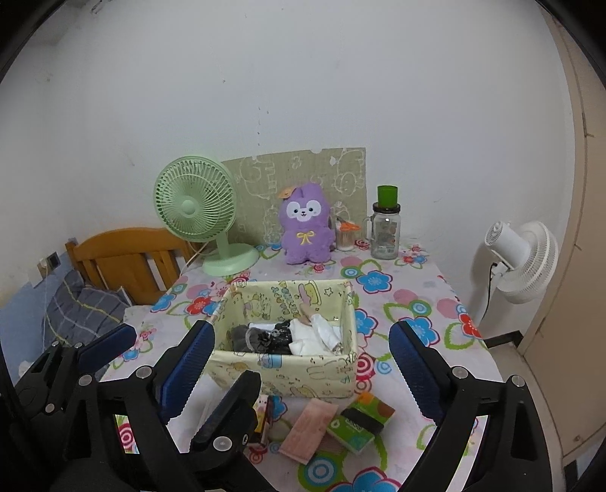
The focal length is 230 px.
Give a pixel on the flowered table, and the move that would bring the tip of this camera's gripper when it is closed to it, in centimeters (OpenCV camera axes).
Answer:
[412, 288], offset (23.9, 2.7, 33.4)

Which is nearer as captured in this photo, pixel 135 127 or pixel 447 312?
pixel 447 312

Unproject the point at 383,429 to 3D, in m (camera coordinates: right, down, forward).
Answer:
(0.102, 0.212, 0.220)

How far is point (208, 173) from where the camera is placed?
0.45 metres

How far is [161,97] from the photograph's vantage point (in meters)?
0.52

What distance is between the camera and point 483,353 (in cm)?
27.8

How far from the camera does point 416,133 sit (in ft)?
1.79

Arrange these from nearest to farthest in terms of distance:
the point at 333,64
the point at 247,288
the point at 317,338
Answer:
1. the point at 317,338
2. the point at 247,288
3. the point at 333,64

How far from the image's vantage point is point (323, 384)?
25.1 centimetres

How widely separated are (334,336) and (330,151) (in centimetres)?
50.3

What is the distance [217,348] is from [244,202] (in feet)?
1.65

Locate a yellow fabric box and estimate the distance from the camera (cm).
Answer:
[303,372], 24.2 cm

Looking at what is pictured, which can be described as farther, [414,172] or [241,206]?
[241,206]

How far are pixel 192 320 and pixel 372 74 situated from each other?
2.529 feet

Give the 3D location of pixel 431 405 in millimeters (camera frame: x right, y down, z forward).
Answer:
(47, 53, 62)

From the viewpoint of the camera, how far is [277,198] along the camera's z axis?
68.2 cm

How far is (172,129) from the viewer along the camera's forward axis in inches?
22.87

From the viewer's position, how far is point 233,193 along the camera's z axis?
1.592ft

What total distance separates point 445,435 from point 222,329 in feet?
1.05
